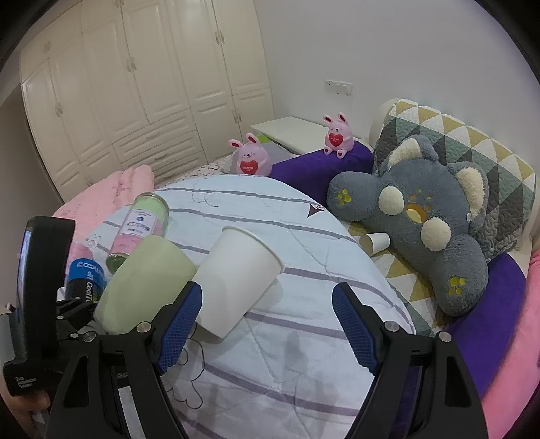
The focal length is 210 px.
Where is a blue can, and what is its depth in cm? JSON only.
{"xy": [90, 276], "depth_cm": 20.3}
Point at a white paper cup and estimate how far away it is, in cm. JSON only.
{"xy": [239, 268], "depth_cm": 16.9}
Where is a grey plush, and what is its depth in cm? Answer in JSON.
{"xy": [419, 177], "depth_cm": 47.5}
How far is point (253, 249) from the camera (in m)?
0.174
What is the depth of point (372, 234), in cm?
58.4
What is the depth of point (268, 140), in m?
1.263
